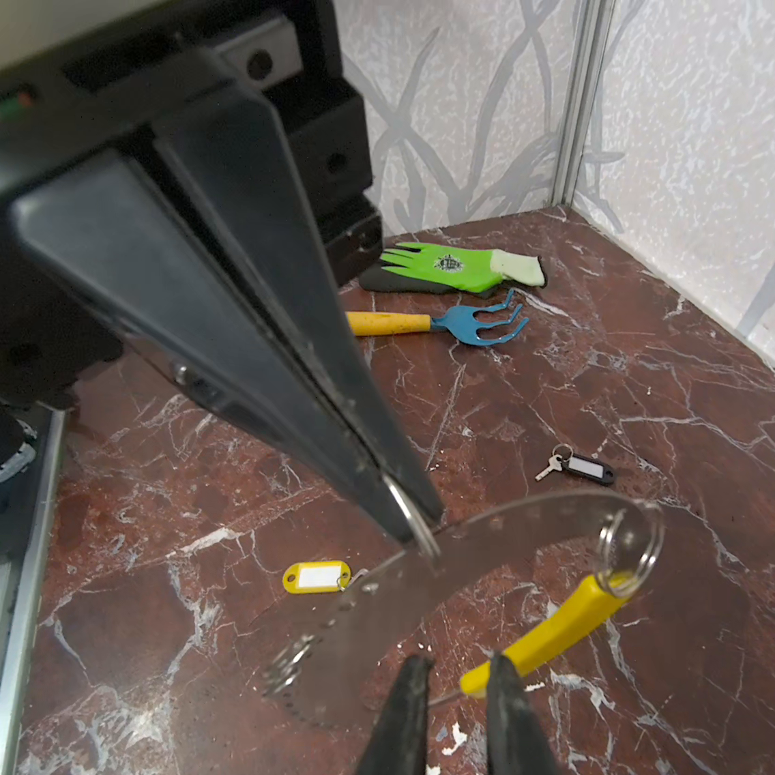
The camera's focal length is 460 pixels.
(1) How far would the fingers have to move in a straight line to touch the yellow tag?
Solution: approx 27.4 cm
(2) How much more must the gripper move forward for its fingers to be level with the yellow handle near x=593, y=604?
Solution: 3.6 cm ahead.
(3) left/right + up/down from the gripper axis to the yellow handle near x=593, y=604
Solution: Move 4.4 cm to the right and 2.2 cm down.
